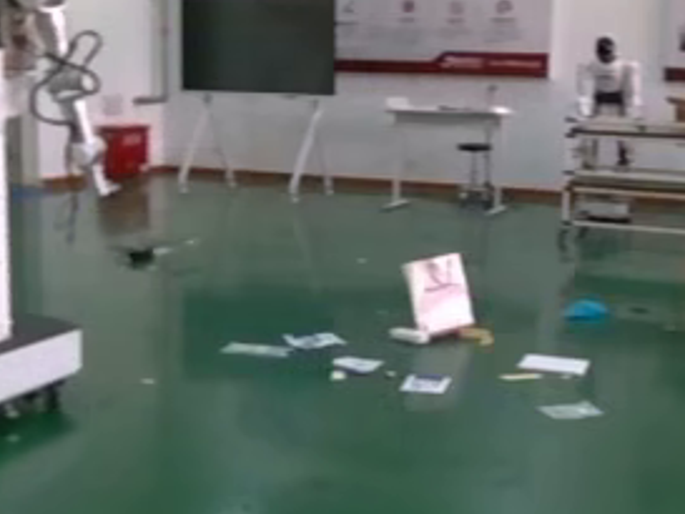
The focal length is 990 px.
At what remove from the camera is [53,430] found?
10.523 ft

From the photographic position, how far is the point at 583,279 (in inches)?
209.26

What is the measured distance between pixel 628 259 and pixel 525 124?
2418 mm

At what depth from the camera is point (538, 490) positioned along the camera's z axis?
276.4 cm

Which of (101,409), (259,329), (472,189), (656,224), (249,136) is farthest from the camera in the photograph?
(249,136)

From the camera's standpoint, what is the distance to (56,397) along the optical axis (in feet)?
11.430

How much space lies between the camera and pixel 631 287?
5.129 m

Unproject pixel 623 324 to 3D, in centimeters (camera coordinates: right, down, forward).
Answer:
(129.0, 31.1, 441.3)

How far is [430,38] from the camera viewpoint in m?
8.239

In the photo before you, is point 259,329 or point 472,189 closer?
point 259,329

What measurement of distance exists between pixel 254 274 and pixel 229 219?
68.66 inches

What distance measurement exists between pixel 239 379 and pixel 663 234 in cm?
393.4

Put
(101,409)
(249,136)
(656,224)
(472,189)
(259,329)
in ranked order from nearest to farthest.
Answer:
(101,409), (259,329), (656,224), (472,189), (249,136)

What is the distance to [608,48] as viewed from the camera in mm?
6928

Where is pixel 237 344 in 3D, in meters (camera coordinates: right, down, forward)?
(-0.420, 0.358, 4.139)

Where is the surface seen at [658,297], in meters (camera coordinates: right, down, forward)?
(1.636, 0.209, 4.950)

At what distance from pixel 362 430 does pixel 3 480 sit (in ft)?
3.464

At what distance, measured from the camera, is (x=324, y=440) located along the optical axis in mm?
3130

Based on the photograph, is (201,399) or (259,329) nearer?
(201,399)

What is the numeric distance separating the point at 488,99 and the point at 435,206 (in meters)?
1.109

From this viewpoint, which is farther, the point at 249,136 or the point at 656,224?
the point at 249,136

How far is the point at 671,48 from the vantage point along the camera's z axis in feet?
24.774

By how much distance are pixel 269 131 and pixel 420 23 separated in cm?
159.8
